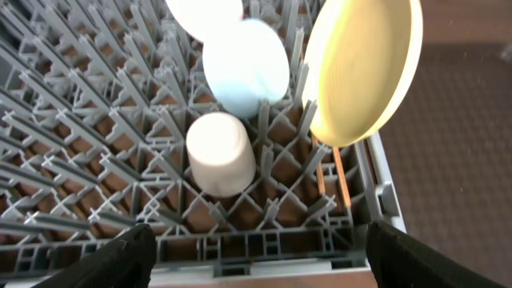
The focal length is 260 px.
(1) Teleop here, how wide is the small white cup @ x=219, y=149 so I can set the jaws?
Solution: 6.1 centimeters.
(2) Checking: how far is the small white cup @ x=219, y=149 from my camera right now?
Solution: 23.9 centimeters.
